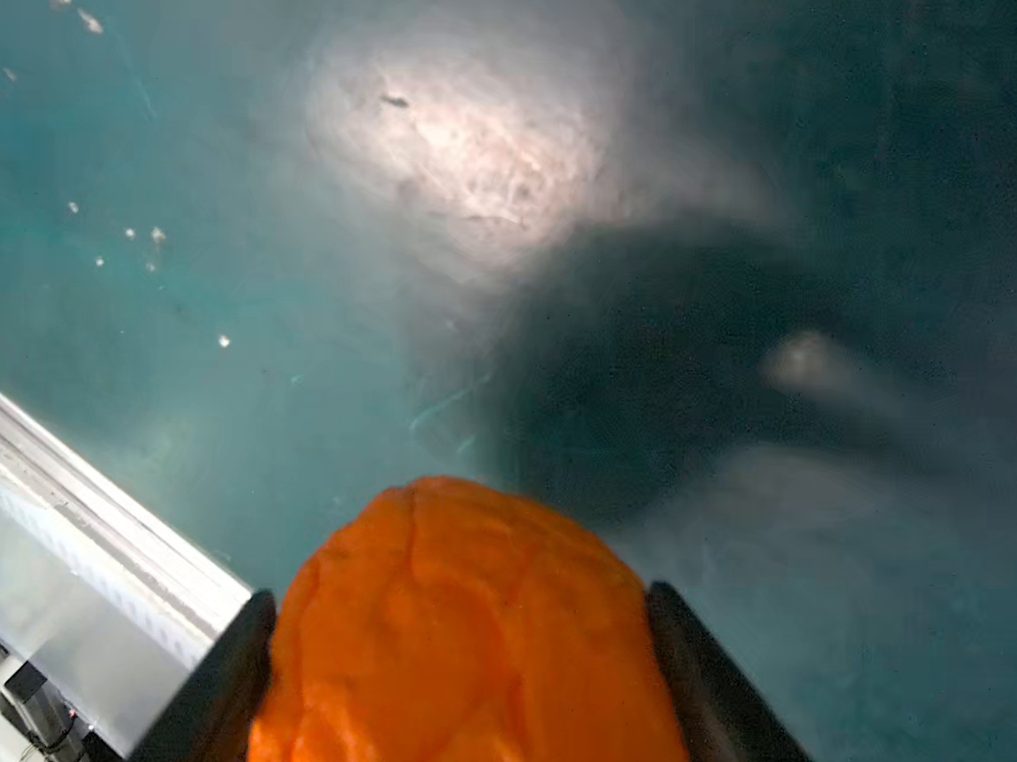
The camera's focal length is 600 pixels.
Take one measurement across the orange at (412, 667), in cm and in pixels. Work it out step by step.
True span ~ 4.9 cm
Opposite edges: (272, 667), (657, 667)
Span in the image = 657 - 272 = 385 px
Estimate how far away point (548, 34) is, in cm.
8.8
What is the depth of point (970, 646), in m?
0.10
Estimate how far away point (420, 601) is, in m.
0.08
